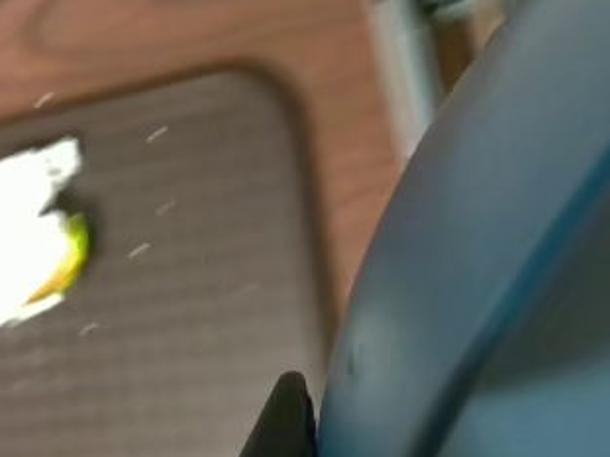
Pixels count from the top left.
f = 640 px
| depth reading for the point at column 352, row 142 (centimeters) | 37 |
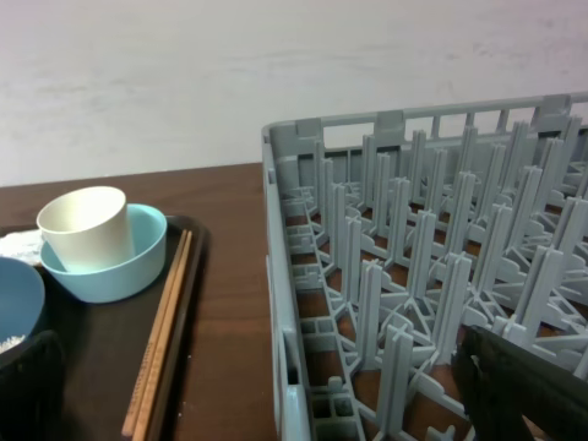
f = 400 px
| depth reading for the point at column 379, row 20 (centimeters) | 54 |
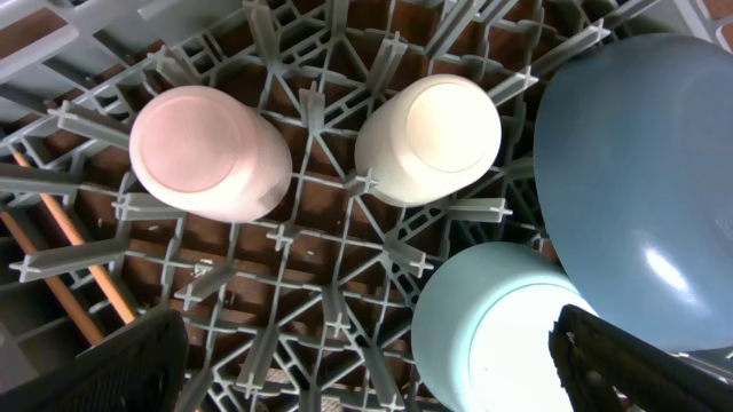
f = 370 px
| depth reading for the point at column 493, row 45 (centimeters) | 29 |
